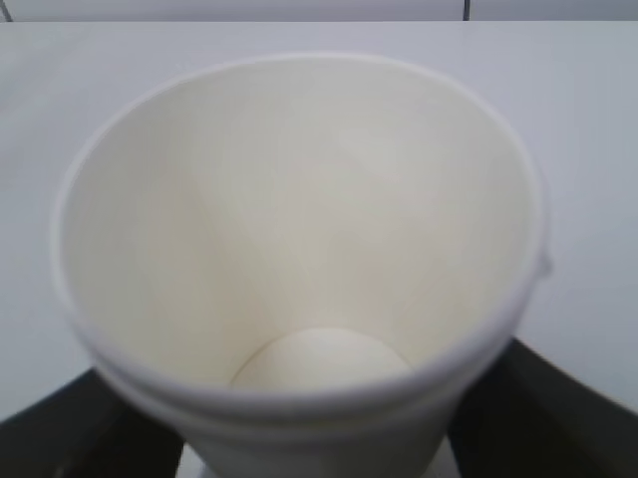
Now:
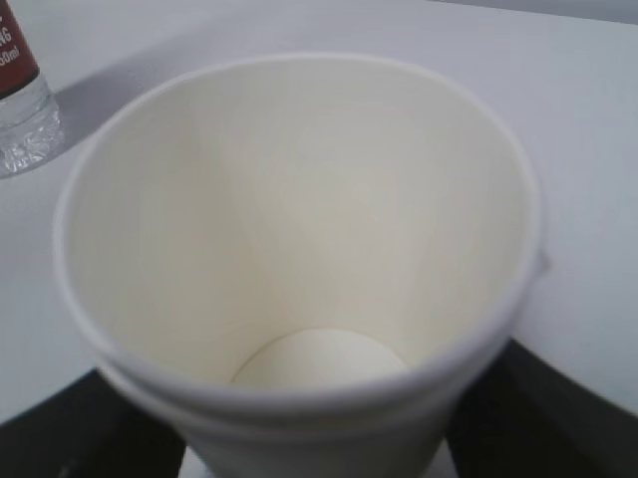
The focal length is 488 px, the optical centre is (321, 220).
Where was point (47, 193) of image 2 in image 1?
out of view
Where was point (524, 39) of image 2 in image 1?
[322, 48]
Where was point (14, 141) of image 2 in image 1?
out of view
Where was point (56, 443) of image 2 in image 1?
on the gripper
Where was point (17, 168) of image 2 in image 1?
out of view
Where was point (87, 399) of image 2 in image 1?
on the gripper
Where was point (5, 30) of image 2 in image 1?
out of view
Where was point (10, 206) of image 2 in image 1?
out of view
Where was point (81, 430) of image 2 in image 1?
on the gripper
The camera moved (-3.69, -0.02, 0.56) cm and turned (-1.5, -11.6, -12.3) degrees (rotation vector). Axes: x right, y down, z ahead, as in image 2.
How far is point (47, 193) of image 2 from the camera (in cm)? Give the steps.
Match in image 1: out of view, so can't triangulate
Depth ≈ 23.2 cm
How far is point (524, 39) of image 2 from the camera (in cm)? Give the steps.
Match in image 1: (322, 48)
Lens distortion: small
With the camera's turn undone = (322, 48) rotated by (1.5, 11.6, 12.3) degrees = (462, 43)
Shift in x = 462 - 524 = -62 px
Pixels from centre = 462 - 321 = 141 px
Depth = (focal length * move right - pixels from centre * move ahead) / shift = (488 * (-3.69) - 141 * 0.56) / (-62) = (-1800.72 - 78.96) / (-62) = -1879.68 / (-62) = 30.3 cm
